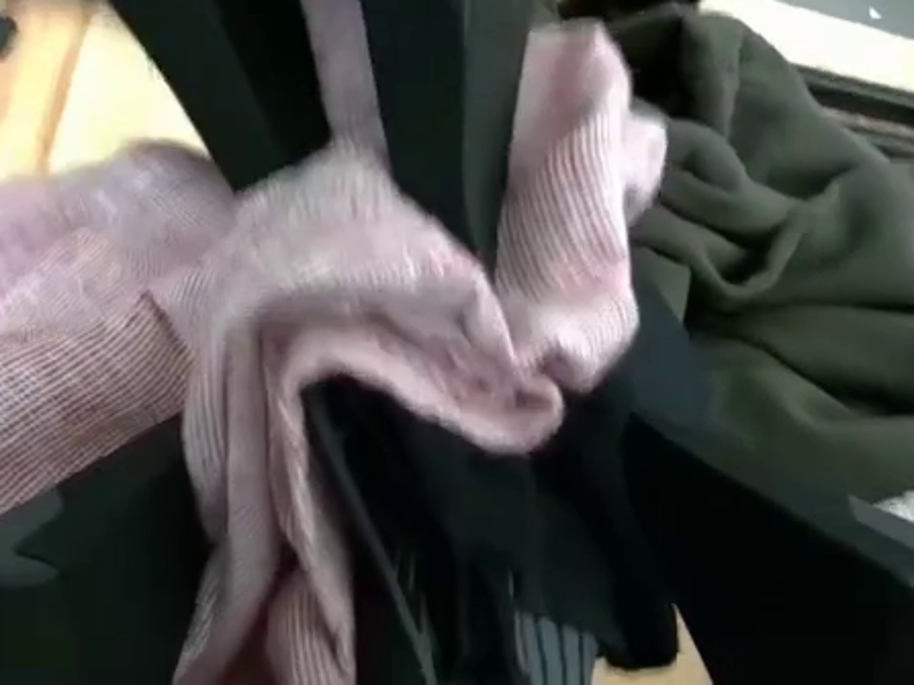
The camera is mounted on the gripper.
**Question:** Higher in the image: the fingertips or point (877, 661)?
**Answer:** The fingertips

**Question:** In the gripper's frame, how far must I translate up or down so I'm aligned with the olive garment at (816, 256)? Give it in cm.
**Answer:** Down by 2.2 centimeters

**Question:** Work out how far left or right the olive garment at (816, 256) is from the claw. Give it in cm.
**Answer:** Right by 19.5 centimeters

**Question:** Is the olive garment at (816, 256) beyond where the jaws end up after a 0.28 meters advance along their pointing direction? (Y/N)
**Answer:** N

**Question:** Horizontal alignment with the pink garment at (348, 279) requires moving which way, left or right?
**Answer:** Left

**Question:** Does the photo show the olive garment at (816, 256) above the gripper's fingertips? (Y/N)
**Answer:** Y

